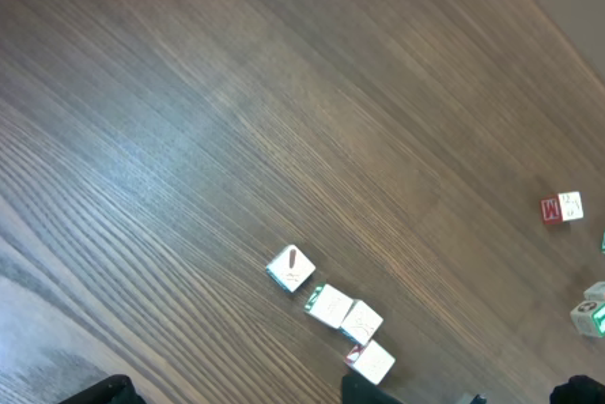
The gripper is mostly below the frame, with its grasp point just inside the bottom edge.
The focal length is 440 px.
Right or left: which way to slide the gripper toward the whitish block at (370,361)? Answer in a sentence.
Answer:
Compared with the jaws, the whitish block at (370,361) is off to the right.
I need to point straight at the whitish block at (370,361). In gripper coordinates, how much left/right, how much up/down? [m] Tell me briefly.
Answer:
Go 0.015 m to the right and 0.199 m down.
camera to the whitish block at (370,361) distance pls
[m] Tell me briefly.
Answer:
The depth at the whitish block at (370,361) is 0.398 m.
